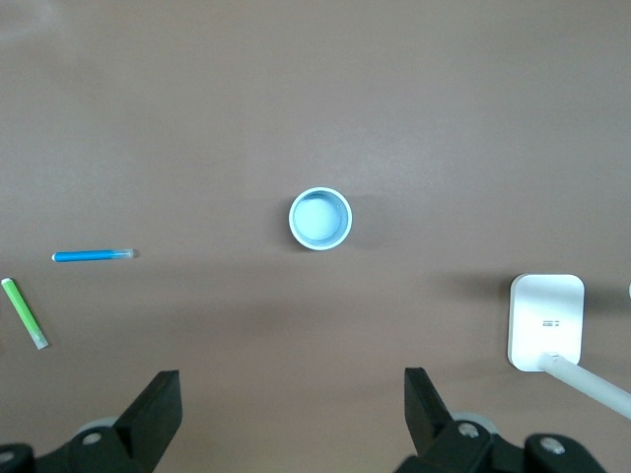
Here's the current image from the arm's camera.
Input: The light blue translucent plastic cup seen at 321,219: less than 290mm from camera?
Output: Nope
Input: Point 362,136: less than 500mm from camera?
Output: Nope
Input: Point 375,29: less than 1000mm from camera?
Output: Yep
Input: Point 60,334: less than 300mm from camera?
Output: Nope
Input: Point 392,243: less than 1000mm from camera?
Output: Yep
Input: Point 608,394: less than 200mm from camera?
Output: Nope
